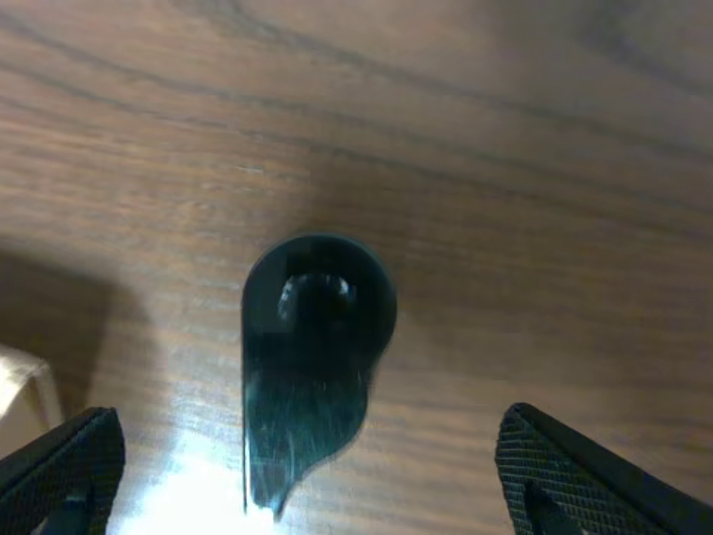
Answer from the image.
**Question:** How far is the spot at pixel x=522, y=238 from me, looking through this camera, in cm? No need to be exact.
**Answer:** 17 centimetres

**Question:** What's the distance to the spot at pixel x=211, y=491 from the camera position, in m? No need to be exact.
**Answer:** 0.15 metres

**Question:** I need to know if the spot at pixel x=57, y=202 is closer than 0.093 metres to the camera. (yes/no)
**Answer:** no

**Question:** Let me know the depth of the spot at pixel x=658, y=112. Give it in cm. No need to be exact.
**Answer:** 17 centimetres

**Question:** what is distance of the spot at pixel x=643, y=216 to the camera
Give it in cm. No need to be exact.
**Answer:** 17 centimetres

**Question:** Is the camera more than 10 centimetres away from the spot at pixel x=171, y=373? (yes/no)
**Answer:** yes

